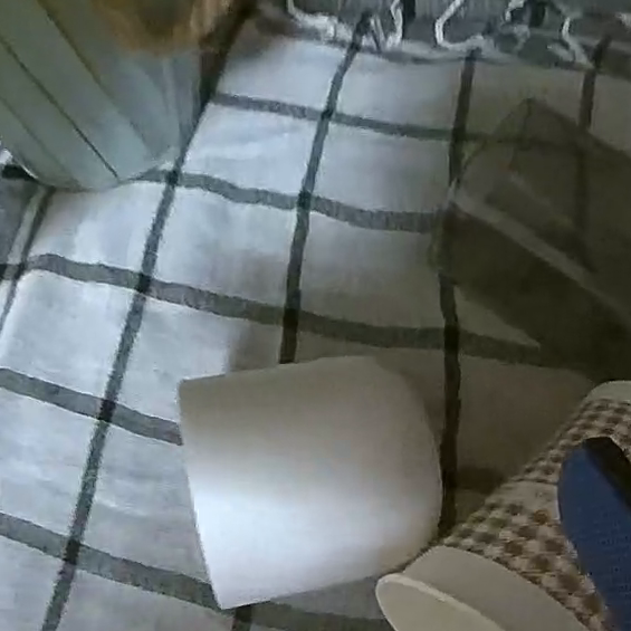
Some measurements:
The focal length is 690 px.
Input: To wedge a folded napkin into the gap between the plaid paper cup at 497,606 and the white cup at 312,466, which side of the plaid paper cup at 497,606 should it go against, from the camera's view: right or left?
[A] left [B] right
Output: A
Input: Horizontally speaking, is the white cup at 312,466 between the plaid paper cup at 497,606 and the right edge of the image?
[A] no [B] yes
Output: A
